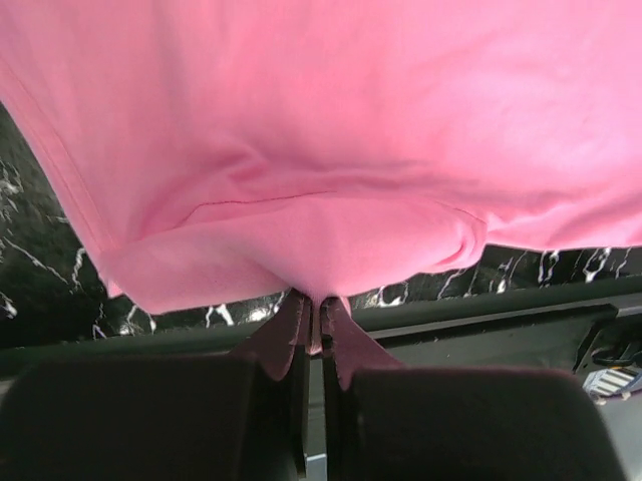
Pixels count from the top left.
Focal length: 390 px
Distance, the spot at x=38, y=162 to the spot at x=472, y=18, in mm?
234 mm
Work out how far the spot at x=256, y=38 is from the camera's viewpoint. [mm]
181 mm
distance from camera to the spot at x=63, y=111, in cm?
17.1 cm
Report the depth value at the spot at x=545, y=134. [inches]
10.2 in
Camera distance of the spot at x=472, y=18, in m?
0.212 m
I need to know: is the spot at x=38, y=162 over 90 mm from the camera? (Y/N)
Y
